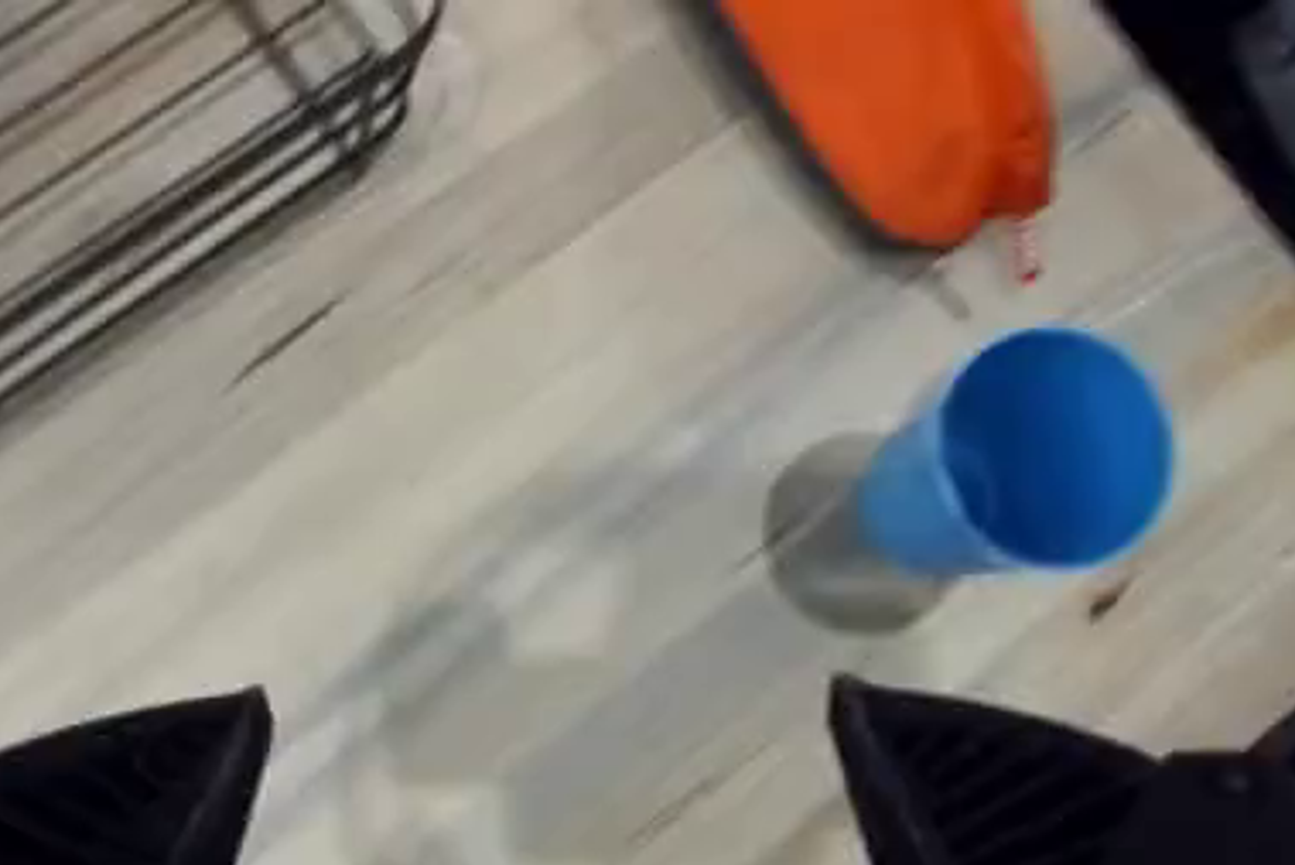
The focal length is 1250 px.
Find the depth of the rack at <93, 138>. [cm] Approximately 47 cm.
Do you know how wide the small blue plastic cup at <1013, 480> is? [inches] Approximately 4 in.
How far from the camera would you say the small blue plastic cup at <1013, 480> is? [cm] Approximately 46 cm.
